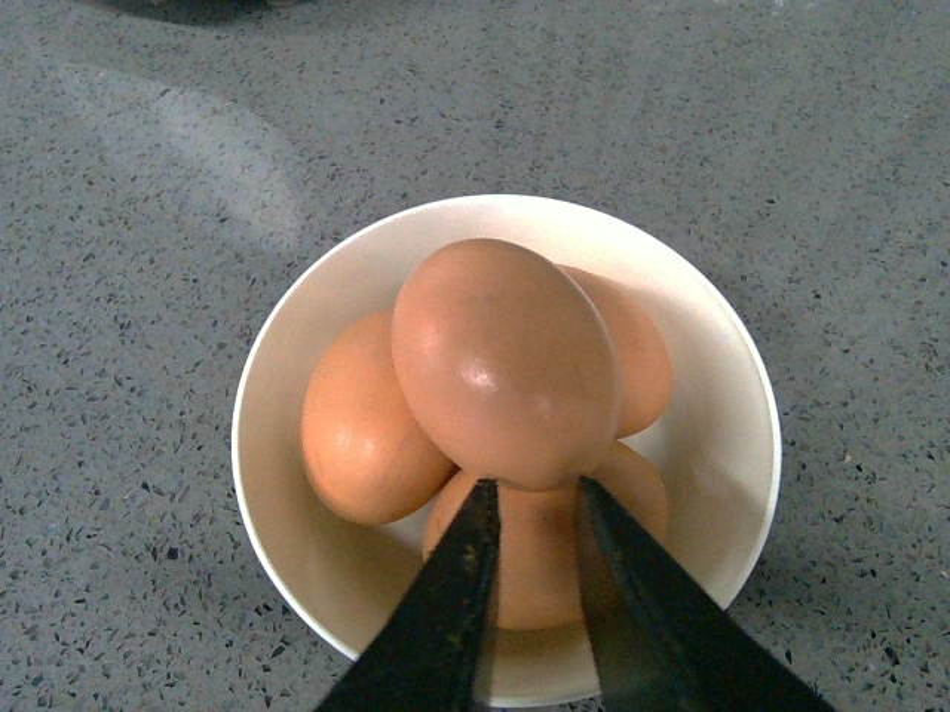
Input: Find the displacement vector from the gripper fingertips to the top egg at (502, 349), in metres, with components along the camera axes, x right, y down, z forward.
Output: (-0.004, -0.025, 0.000)
